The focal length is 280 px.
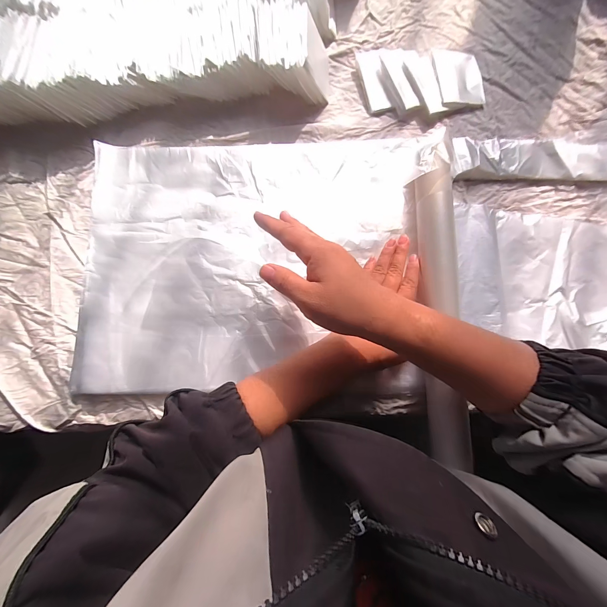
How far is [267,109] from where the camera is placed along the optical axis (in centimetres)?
38.4

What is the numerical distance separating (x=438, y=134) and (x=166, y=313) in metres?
0.386

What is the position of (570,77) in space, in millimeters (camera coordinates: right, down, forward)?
(365, -309, 383)

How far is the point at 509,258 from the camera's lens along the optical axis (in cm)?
33.8

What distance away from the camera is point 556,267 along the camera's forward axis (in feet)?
1.097

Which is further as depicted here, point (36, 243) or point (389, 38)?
point (389, 38)

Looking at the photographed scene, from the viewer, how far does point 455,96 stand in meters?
0.372

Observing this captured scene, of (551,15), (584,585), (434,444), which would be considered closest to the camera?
(584,585)

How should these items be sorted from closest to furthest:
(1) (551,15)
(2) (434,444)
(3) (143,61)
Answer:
1. (2) (434,444)
2. (3) (143,61)
3. (1) (551,15)

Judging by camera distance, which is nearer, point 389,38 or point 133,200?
point 133,200

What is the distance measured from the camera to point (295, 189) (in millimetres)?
357

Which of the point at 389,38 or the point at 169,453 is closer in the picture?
the point at 169,453

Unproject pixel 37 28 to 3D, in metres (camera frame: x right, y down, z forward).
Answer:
(-0.311, -0.322, 0.328)

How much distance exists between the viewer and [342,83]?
1.280 ft

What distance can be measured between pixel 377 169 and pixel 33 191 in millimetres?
443

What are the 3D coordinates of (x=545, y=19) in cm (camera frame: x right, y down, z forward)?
(34.1, -39.9, 39.4)

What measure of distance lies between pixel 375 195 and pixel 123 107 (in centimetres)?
35.5

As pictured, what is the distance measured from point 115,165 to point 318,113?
27.5cm

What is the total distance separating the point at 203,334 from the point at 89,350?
0.132 meters

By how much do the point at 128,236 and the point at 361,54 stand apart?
1.303 feet

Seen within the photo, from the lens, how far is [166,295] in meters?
0.339

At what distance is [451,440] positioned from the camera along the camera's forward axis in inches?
11.15

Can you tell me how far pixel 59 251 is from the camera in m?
0.350
